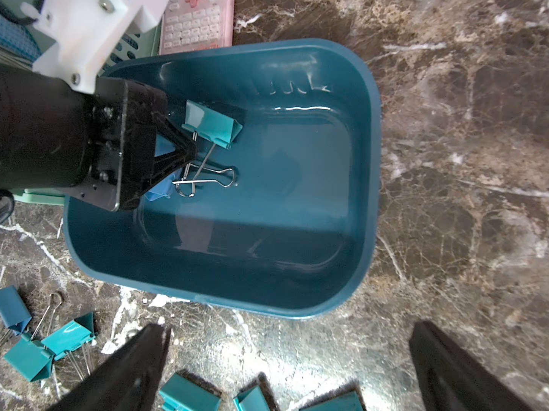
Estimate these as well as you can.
the blue binder clip at (28, 356) above/below tool axis (wrist cam): down by 18 centimeters
the teal clip at (190, 402) forward offset from the fingertips along the gripper's pointing direction: 6 centimeters
TCP correction for the teal clip at (190, 402): left by 8 centimeters, down by 16 centimeters
the blue binder clip at (28, 356) horizontal offset from tool tip: left by 28 centimeters
